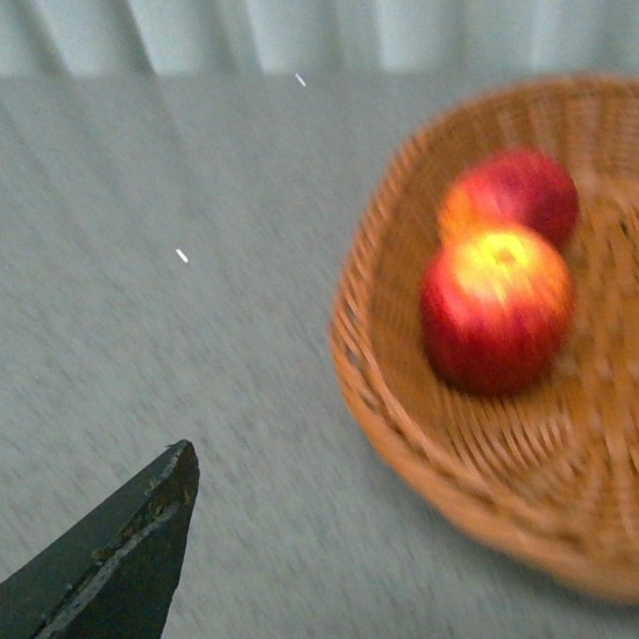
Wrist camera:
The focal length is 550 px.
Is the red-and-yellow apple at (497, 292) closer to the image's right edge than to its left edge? yes
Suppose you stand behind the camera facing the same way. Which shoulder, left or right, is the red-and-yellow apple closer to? right
